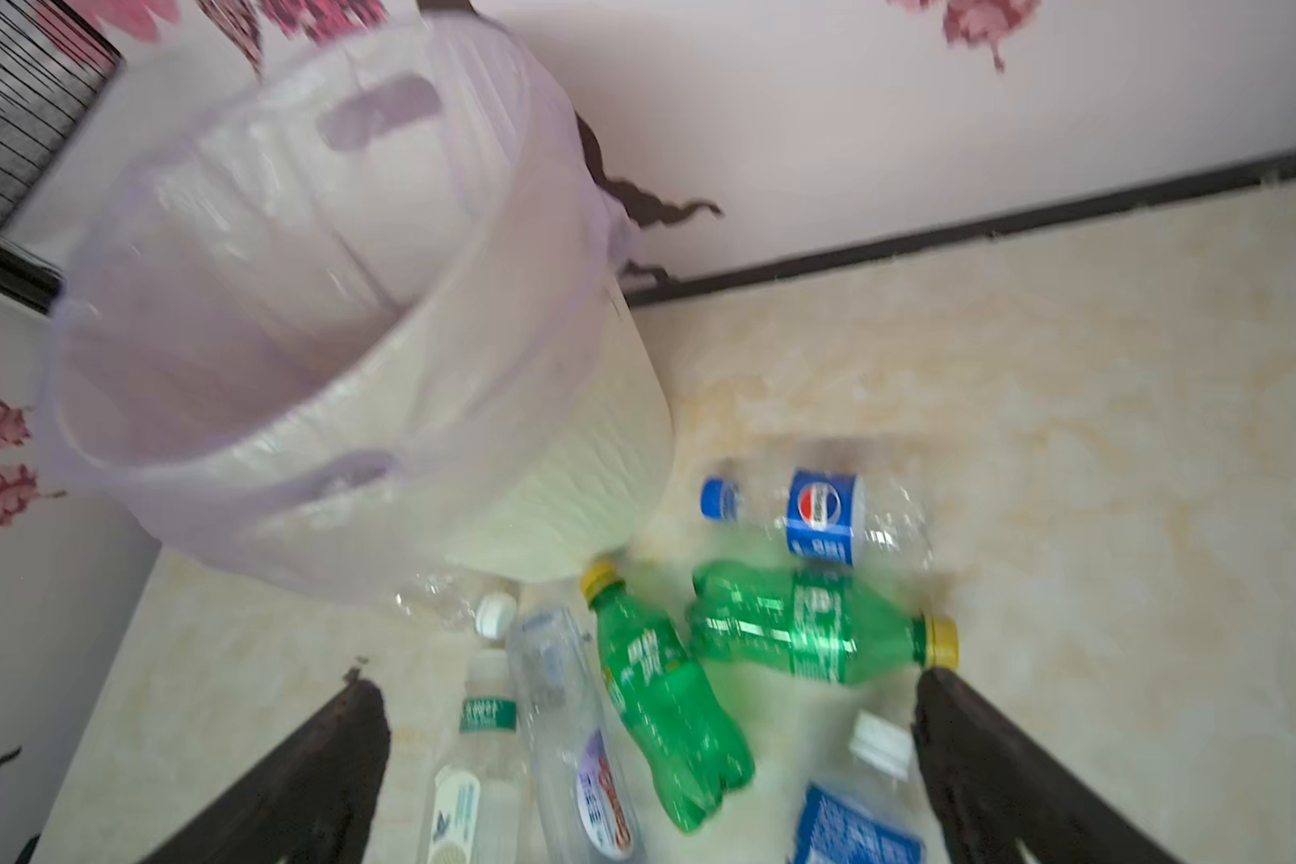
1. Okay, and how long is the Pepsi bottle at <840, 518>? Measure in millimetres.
152 millimetres.
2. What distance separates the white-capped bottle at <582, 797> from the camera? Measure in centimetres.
33 centimetres or so.
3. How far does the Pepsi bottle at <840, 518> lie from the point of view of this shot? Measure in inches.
14 inches from the camera.
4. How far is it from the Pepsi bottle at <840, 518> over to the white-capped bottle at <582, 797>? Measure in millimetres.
My estimate is 223 millimetres.
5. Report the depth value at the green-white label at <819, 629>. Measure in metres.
About 0.32 metres.
